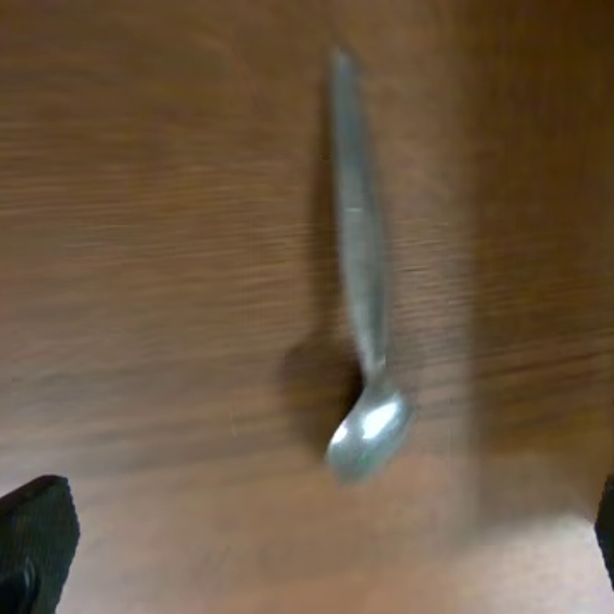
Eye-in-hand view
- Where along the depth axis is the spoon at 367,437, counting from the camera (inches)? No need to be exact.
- 7 inches.
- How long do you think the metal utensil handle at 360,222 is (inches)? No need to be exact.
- 4 inches.
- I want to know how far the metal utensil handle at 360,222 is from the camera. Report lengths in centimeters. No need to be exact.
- 16 centimeters.
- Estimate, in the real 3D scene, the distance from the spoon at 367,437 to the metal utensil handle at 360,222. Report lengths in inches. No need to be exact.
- 3 inches.
